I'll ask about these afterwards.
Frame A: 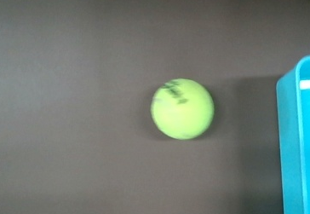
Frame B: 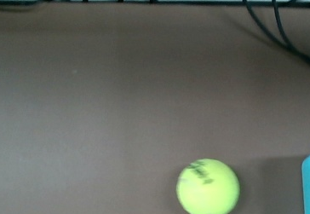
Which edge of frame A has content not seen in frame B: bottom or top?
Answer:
bottom
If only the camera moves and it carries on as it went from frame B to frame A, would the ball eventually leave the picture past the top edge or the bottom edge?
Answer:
the top edge
